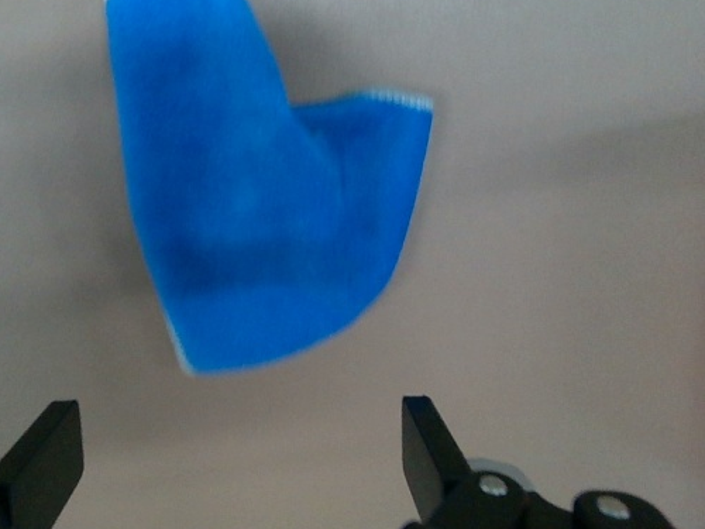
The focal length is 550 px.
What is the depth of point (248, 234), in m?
0.292
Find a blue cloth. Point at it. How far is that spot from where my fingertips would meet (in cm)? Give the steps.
Where the fingertips would meet: at (243, 405), depth ≈ 16.4 cm
Blue cloth: at (271, 205), depth ≈ 28.3 cm
Ahead = object depth - fingertip depth = 28.3 - 16.4 = 11.9 cm
Right of the fingertips ≈ 0.7 cm
Down from the fingertips ≈ -6.1 cm
Straight-line distance = √(ahead² + right² + down²) = √(11.9² + 0.7² + (-6.1)²) = 13.4 cm
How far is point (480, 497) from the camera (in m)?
0.100
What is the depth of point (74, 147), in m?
0.305
